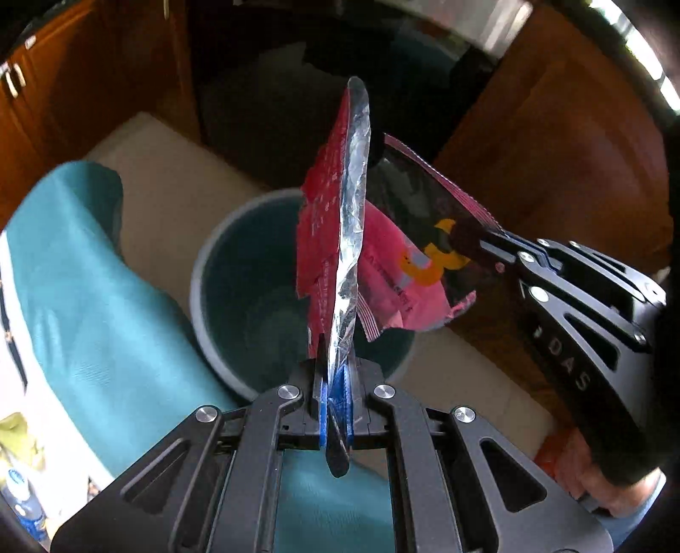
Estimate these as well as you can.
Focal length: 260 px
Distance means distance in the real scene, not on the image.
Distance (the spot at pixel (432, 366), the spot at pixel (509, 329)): 0.222 meters
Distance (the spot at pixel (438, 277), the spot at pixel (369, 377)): 0.107 meters
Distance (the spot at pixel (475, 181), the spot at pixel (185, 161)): 0.824 meters
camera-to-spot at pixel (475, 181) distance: 0.304 meters
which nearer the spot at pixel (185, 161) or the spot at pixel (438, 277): the spot at pixel (438, 277)
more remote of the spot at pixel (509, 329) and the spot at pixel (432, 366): the spot at pixel (432, 366)
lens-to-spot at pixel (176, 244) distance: 0.615 meters
